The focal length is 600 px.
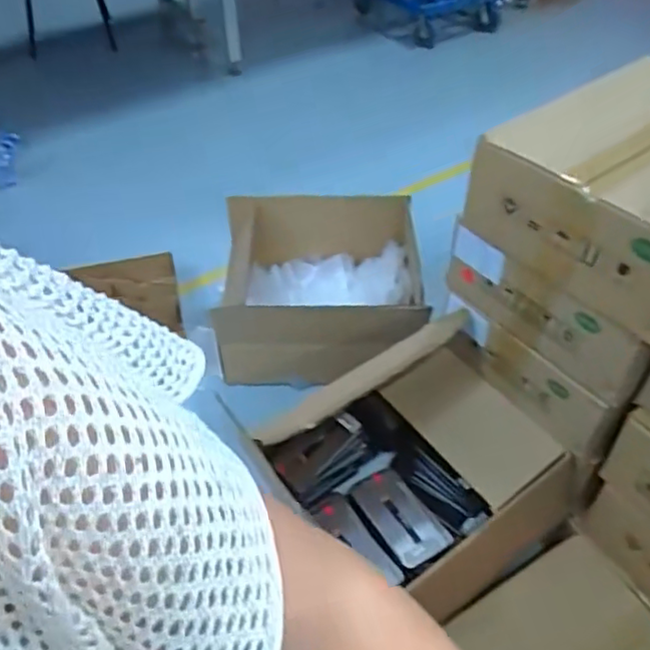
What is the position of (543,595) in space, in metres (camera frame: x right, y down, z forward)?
(0.320, 0.395, 0.922)

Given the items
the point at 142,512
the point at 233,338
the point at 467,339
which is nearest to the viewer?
the point at 142,512

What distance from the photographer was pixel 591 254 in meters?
0.700

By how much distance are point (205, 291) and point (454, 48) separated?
188.3cm

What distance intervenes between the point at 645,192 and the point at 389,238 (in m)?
0.745

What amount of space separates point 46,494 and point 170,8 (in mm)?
2712

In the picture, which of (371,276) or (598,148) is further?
(371,276)

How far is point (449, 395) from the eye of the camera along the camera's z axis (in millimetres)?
1053

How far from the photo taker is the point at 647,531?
86.9 centimetres

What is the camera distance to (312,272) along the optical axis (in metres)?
1.337

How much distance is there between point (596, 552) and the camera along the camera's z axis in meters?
0.953

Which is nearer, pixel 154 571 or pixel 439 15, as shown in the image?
pixel 154 571

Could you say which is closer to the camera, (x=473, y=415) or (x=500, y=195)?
(x=500, y=195)

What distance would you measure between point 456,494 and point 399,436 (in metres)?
0.130

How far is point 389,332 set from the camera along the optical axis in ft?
3.869

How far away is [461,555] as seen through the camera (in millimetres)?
839

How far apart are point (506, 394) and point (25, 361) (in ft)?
3.103

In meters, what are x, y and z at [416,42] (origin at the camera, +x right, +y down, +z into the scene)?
(0.395, -1.226, 2.545)

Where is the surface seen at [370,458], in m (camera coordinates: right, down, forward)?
(0.078, 0.230, 1.072)

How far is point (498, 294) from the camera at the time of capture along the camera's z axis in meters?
0.896

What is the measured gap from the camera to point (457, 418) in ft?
3.473

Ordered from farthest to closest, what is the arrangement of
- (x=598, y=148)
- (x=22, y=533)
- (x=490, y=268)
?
(x=490, y=268), (x=598, y=148), (x=22, y=533)

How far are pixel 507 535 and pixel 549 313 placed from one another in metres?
0.324
